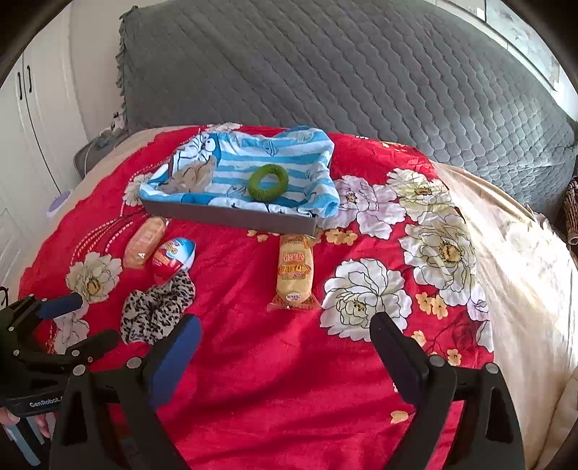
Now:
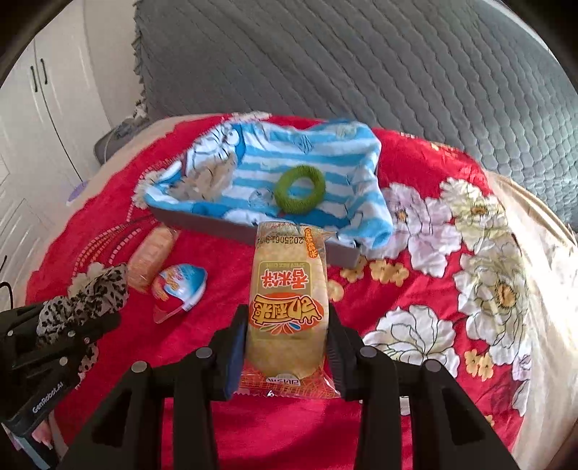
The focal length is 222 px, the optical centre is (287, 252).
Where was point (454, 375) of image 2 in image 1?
[409, 312]
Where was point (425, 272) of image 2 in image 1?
[372, 235]
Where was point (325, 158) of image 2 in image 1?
[288, 158]
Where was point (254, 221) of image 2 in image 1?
[233, 205]
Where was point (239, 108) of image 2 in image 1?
[213, 120]
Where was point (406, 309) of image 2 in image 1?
[358, 260]
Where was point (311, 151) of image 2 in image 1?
[276, 153]
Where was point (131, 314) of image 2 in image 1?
[131, 287]
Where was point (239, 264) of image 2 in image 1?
[222, 239]
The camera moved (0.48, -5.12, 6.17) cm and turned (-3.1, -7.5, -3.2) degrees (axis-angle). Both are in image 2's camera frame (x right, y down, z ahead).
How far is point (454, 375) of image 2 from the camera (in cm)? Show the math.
In image 1: (409, 312)
Lens distortion: too large to triangulate
Depth ≈ 13.8 cm
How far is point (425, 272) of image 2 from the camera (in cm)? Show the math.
In image 1: (372, 235)
Lens distortion: too large to triangulate
Depth ≈ 20.3 cm
